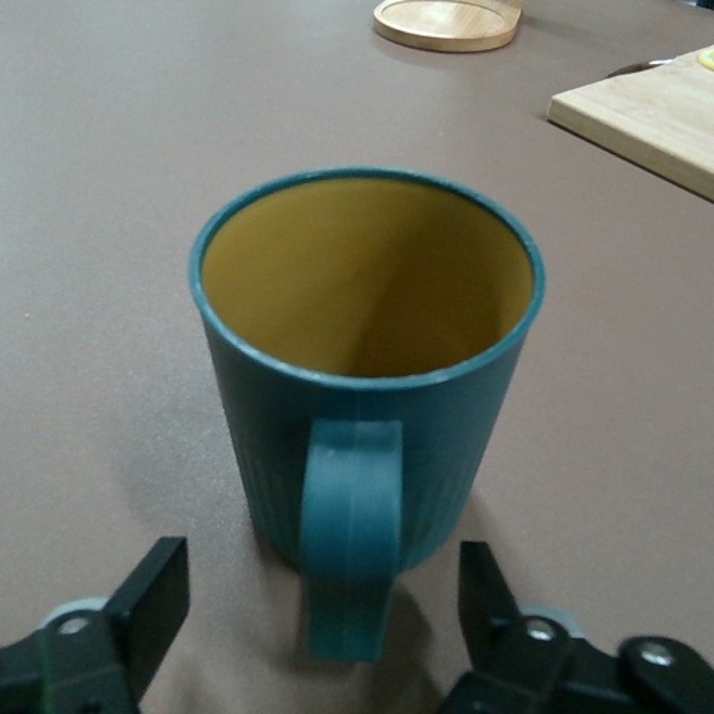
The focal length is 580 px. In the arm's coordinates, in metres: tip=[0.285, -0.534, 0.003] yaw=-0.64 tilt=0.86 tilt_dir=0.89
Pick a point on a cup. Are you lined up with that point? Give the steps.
Cup: pixel (366, 296)
Going straight down, the gripper lands at: (323, 581)
Offset right in the picture ~ 0.012 m
Offset up in the picture ~ 0.080 m
Picture right, in the arm's axes = (cos(yaw), sin(yaw)) = (cos(-0.64), sin(-0.64)) = (0.802, -0.597)
Picture up, in the arm's axes = (-sin(yaw), cos(yaw)) = (0.597, 0.802)
Move = offset right * picture right + offset up * picture up = 0.012 * (0.802, -0.597) + 0.080 * (0.597, 0.802) = (0.057, 0.057) m
Goal = tip + move = (0.285, -0.534) + (0.057, 0.057) = (0.342, -0.477) m
Length of the move = sqrt(0.057**2 + 0.057**2) = 0.081 m
Lined up (within 0.02 m)? 0.081 >= 0.02, so no
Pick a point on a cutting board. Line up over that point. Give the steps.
Cutting board: pixel (677, 118)
Going straight down, the gripper lands at: (323, 581)
Offset right in the picture ~ 0.231 m
Offset up in the picture ~ 0.320 m
Picture right, in the arm's axes = (cos(yaw), sin(yaw)) = (cos(-0.64), sin(-0.64)) = (0.802, -0.597)
Picture up, in the arm's axes = (-sin(yaw), cos(yaw)) = (0.597, 0.802)
Move = offset right * picture right + offset up * picture up = 0.231 * (0.802, -0.597) + 0.320 * (0.597, 0.802) = (0.376, 0.119) m
Goal = tip + move = (0.285, -0.534) + (0.376, 0.119) = (0.661, -0.415) m
Length of the move = sqrt(0.376**2 + 0.119**2) = 0.394 m
Already lined up (within 0.02 m)? 0.394 >= 0.02, so no
